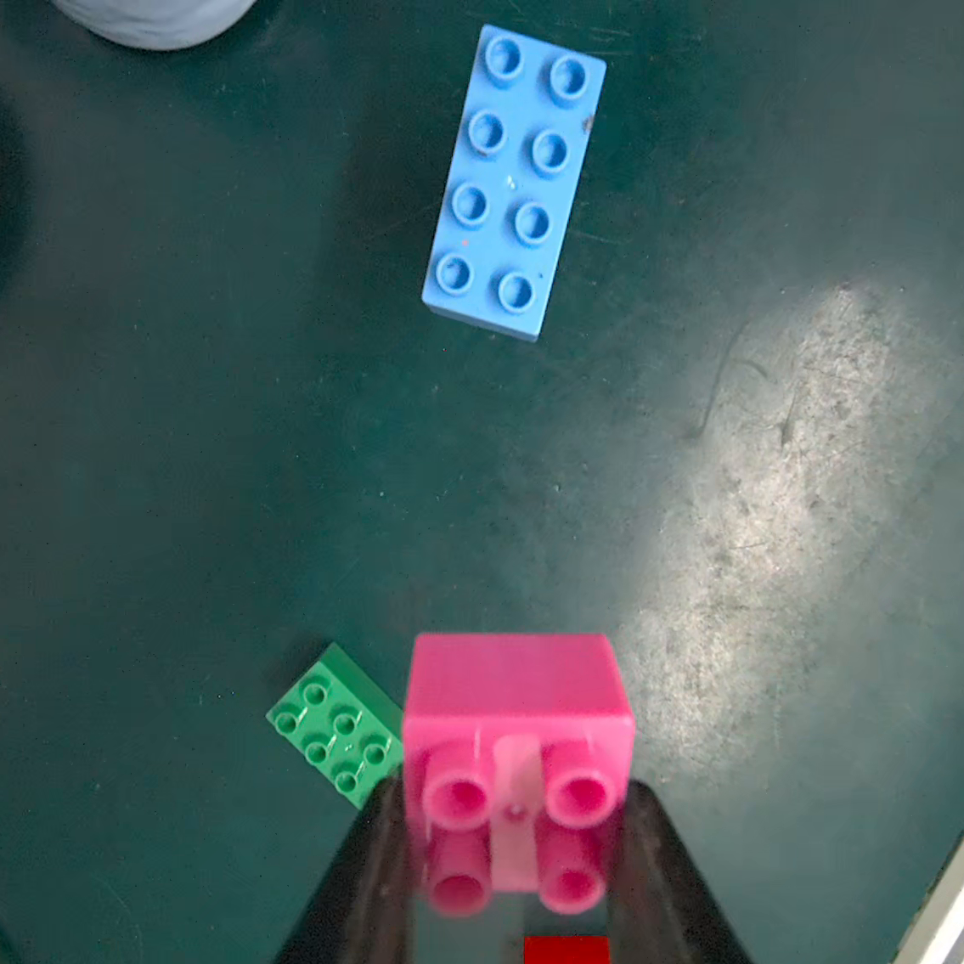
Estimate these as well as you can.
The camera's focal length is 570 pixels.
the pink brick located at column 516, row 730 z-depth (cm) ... 7.6
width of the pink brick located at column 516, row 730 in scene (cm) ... 3.1
